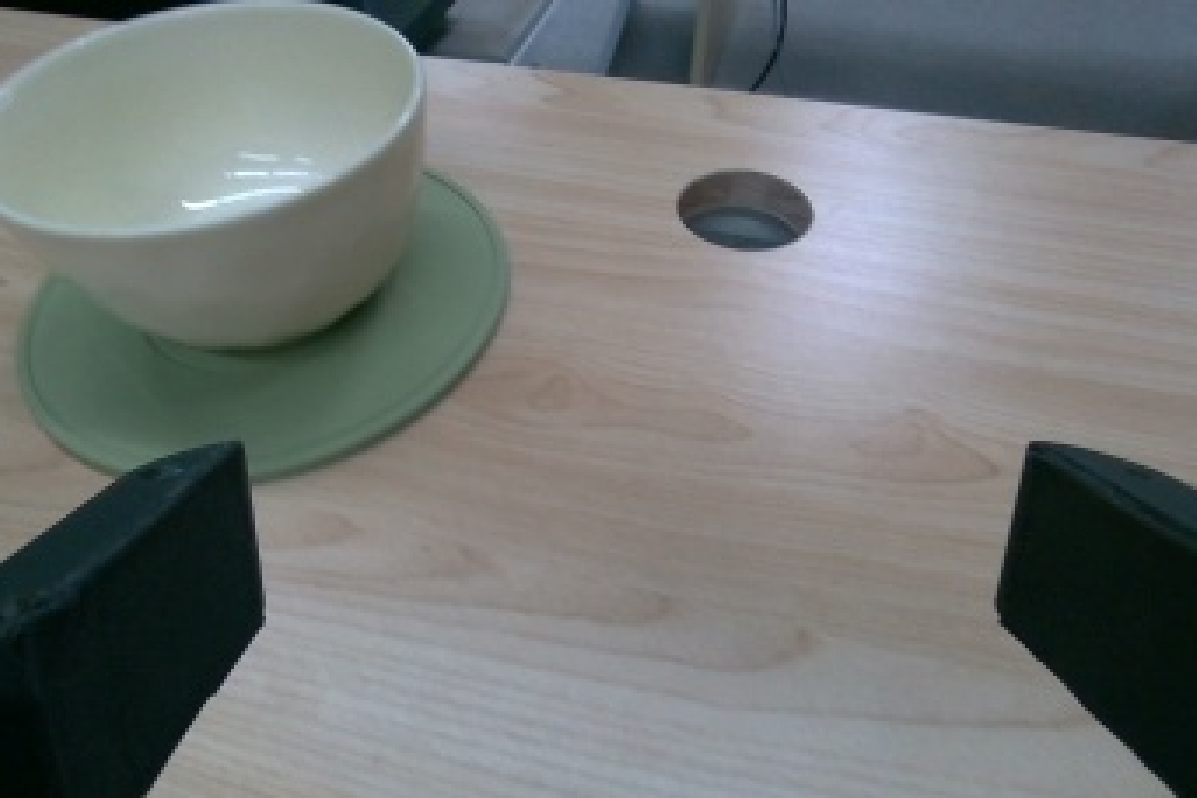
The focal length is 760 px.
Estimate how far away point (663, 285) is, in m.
0.256
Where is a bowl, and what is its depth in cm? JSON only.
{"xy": [194, 152], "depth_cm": 25.8}
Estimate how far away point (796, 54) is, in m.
1.689
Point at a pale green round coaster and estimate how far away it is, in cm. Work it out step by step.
Location: (138, 397)
Endpoints: (37, 415), (508, 281)
Size in pixels = √((508 - 37)² + (415 - 281)²) = 490 px
Physical size ≈ 14.8 cm
Distance = focal length · physical size / size in pixels = 760 · 14.8 / 490 = 23.0 cm
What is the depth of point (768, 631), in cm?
17.9
